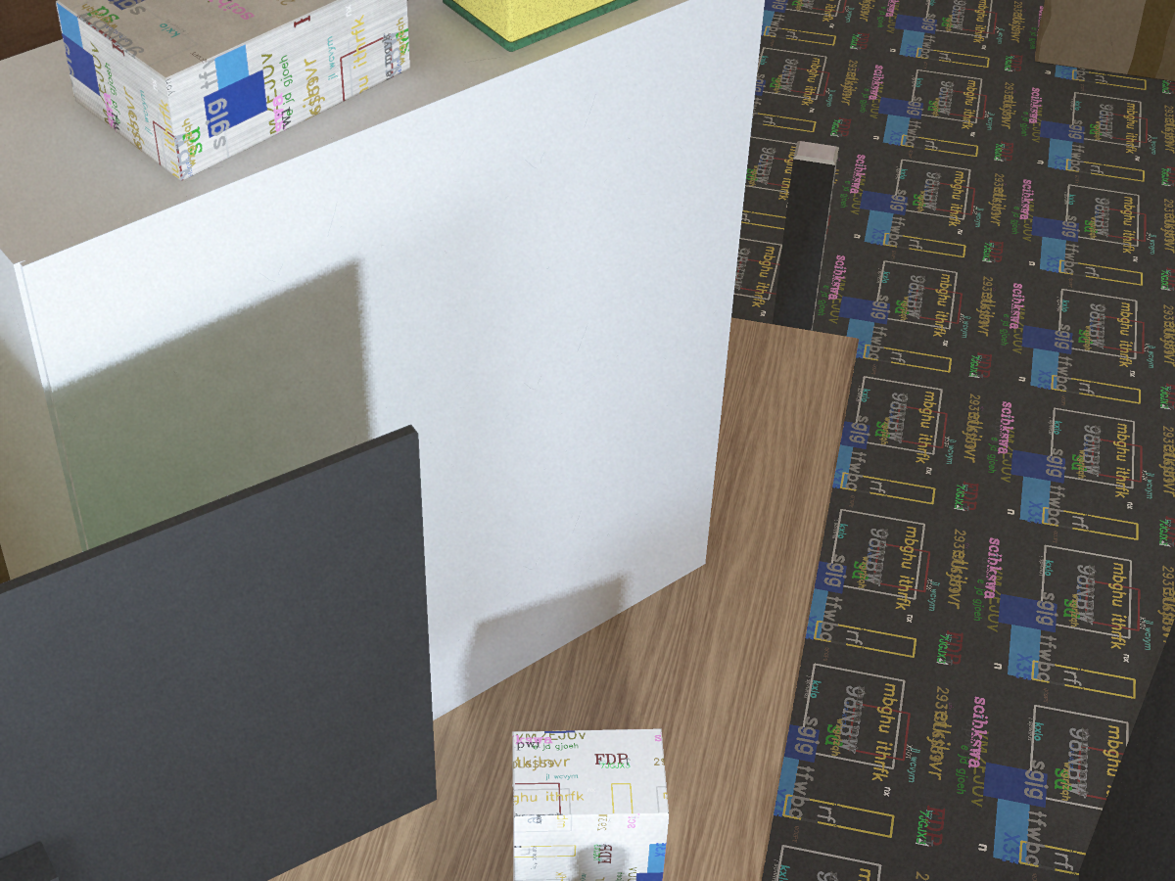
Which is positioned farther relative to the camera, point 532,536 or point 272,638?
point 532,536

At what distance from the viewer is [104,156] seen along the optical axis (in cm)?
99.9

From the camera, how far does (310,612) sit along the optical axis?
39.68 inches

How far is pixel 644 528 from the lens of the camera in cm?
144.3

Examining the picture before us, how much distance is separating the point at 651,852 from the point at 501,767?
0.220 m

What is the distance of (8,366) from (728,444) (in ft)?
2.436

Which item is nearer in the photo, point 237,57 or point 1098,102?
point 237,57

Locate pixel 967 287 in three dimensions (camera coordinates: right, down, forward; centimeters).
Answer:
(60.4, -24.3, 300.3)

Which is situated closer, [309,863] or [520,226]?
[520,226]

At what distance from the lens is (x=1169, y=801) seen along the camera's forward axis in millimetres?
1779

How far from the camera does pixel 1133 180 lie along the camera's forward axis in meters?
3.218

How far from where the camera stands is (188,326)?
3.364 feet

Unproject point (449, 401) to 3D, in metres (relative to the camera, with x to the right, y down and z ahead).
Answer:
(-0.088, -0.025, 1.205)

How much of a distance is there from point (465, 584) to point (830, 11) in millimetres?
2480

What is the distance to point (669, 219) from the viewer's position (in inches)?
48.71

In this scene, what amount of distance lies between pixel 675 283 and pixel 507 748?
0.373 meters

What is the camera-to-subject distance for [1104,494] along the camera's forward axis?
2683 mm

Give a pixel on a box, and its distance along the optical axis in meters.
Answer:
(589,806), 1.167 meters
